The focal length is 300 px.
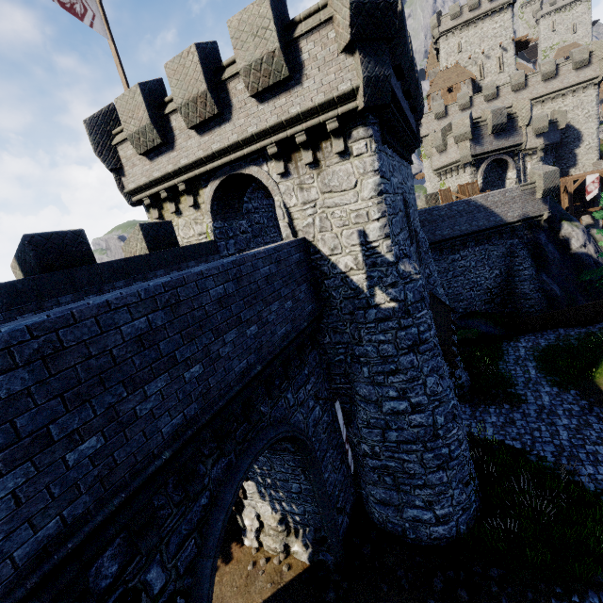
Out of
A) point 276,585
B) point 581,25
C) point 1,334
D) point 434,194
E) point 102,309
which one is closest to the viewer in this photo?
point 1,334

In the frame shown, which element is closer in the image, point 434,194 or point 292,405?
point 292,405

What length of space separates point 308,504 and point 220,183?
11719 millimetres

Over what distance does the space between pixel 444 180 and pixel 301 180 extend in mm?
27163

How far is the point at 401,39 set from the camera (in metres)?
8.83

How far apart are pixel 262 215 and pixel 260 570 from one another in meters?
16.3

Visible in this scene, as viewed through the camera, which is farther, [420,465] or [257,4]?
[420,465]

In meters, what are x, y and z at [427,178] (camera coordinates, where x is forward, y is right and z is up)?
(45.69, 19.06, 18.63)

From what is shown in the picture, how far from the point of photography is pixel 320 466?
32.0ft

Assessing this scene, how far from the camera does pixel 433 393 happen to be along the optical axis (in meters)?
9.77

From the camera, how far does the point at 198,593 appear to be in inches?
211

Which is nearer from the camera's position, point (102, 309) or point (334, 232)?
point (102, 309)

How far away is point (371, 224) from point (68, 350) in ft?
26.0

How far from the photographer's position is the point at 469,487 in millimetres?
10688

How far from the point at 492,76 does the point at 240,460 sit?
65373 mm

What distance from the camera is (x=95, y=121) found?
11.3 metres

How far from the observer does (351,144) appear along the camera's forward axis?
8648mm

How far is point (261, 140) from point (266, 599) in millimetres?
15167

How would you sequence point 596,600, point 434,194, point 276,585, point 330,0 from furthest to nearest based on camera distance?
point 434,194
point 276,585
point 596,600
point 330,0

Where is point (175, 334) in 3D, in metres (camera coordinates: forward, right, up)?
(5.11, -2.13, -0.57)

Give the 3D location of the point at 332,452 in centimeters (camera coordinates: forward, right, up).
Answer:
(1116, 113, -560)

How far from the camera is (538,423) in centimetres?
1407

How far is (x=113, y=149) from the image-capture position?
1164 cm
